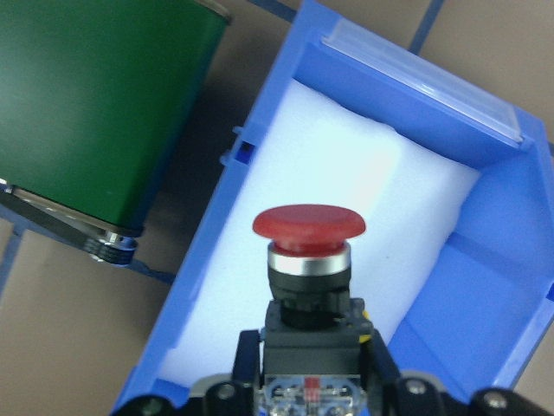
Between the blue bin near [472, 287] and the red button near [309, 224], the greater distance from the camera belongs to the blue bin.
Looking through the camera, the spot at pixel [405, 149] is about 31 cm away.
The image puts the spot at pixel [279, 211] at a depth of 17 cm.
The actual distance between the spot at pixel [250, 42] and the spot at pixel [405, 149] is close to 15 cm.
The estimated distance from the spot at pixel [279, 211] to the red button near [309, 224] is 2 cm.
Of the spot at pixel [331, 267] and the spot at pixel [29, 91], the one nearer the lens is the spot at pixel [331, 267].
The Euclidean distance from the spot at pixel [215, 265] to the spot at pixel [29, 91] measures 17 cm.
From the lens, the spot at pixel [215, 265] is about 32 cm away.
